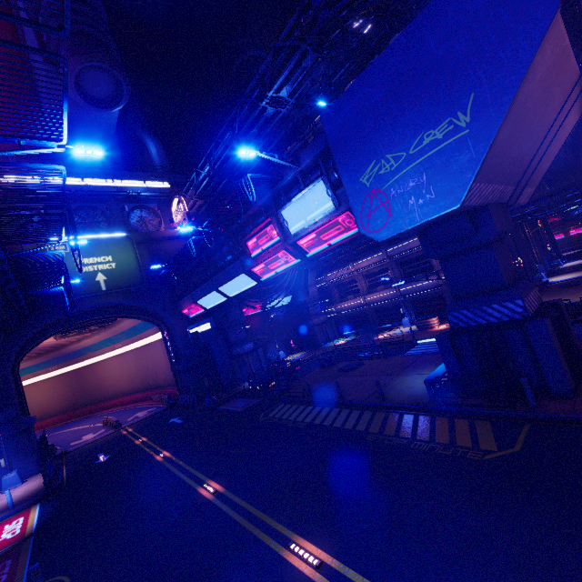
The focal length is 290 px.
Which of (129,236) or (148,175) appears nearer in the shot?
(129,236)

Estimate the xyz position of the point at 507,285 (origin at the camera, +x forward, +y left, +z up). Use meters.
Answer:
(11.63, -8.67, 0.24)

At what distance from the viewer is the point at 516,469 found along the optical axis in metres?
7.96

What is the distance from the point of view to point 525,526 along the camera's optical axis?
6344mm

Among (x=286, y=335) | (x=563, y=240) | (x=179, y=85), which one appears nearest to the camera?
(x=286, y=335)

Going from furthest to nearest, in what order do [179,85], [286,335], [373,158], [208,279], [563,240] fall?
[563,240] > [179,85] > [286,335] > [208,279] > [373,158]

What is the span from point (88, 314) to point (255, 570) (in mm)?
29106

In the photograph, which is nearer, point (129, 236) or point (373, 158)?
point (373, 158)

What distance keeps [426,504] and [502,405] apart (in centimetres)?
558

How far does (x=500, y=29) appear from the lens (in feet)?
25.7

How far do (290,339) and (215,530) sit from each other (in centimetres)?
3121

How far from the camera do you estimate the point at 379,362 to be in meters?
22.2

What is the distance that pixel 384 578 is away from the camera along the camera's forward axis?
244 inches

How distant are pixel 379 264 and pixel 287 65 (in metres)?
22.2

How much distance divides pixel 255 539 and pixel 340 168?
13.5 m

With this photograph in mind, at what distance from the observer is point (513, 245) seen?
3325cm

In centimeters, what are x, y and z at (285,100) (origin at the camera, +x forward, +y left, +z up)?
(2302, 40, 1507)

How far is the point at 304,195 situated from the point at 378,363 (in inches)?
559

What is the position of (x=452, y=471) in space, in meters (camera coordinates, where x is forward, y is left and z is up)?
(8.66, -4.81, -5.37)

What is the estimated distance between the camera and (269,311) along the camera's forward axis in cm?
4006

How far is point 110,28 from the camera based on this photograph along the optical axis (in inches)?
2029

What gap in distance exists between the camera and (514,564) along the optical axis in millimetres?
5668

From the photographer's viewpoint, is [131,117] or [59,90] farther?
[131,117]
